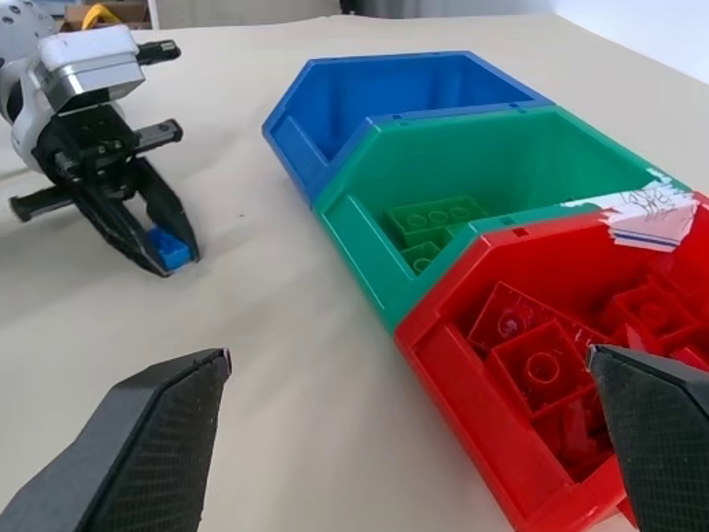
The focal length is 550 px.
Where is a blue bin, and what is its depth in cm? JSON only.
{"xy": [340, 95], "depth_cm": 40.6}
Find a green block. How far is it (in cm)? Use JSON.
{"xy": [528, 151], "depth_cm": 36.3}
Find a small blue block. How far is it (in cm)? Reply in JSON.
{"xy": [176, 254], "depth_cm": 32.0}
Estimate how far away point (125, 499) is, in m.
0.063
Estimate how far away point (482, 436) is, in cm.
21.5
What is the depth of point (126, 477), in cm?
6.3
